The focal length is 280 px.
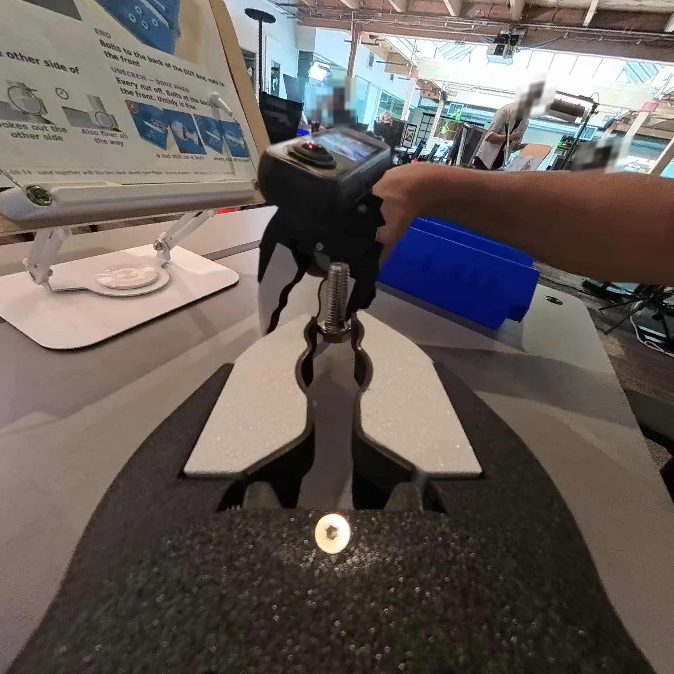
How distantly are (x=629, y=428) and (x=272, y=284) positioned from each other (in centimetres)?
40.2

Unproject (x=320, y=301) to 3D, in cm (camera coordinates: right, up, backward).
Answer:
(-1.4, 3.1, -24.5)

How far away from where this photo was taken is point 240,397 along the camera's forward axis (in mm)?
81

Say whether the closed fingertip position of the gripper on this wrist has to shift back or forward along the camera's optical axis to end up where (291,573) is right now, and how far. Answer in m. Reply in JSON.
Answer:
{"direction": "back", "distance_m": 0.099}

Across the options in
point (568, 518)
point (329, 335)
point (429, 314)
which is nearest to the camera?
point (568, 518)

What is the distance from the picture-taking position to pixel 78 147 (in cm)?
20.1

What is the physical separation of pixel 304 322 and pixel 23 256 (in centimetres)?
45.3

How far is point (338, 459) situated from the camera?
0.215 metres

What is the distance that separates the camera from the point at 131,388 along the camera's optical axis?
23.1cm

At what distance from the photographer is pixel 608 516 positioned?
21.7 centimetres

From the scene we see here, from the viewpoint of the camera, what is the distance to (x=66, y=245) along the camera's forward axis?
1.286ft

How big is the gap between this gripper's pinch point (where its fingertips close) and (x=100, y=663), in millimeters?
122

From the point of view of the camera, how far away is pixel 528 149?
6.911 ft

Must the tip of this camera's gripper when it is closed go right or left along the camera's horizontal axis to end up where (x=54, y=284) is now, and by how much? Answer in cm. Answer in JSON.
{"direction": "left", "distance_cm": 30.5}

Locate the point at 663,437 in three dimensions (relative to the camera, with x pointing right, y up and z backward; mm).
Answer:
(439, -135, -380)

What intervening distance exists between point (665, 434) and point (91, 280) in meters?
0.753

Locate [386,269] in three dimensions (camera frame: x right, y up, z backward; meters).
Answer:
(0.082, 0.113, -0.471)

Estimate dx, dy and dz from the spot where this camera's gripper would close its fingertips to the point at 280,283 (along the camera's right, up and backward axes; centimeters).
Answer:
(-4.7, 3.7, -10.0)

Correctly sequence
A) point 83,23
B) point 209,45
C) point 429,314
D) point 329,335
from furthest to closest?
point 429,314 → point 209,45 → point 83,23 → point 329,335

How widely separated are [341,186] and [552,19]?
7.750 m

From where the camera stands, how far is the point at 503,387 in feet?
1.048

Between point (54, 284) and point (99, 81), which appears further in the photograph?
point (54, 284)

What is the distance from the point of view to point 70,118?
0.648 ft

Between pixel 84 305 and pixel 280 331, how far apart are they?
0.998ft
